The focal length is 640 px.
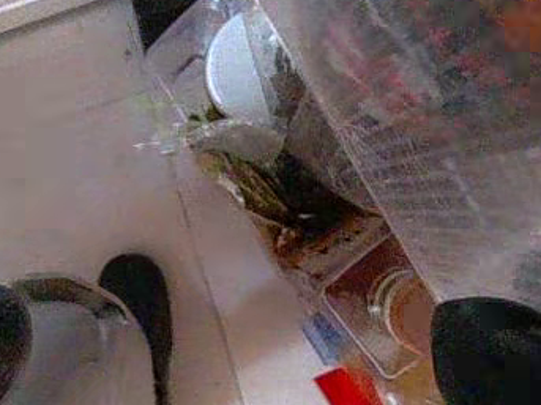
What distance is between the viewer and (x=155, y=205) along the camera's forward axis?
0.626m

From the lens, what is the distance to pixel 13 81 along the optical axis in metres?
0.602

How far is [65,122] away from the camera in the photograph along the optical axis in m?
0.612

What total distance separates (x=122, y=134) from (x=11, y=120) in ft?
0.359

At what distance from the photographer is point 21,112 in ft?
1.986

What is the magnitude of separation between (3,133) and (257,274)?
287mm

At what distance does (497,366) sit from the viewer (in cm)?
8.6

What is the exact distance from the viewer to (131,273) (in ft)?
1.969

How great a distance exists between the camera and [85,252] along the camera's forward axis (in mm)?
620

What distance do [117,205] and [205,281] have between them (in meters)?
0.116

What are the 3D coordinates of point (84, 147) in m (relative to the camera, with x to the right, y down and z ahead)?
(-0.183, -0.055, 0.615)

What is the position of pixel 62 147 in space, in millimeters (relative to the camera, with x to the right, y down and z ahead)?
(-205, -55, 613)

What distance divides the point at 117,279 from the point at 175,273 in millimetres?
60

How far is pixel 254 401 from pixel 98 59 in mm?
373

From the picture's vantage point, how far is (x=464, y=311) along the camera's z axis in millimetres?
98

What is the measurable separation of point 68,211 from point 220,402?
245 mm

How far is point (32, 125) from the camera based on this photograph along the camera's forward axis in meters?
0.608

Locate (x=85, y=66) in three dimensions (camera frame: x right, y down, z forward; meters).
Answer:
(-0.179, -0.132, 0.611)
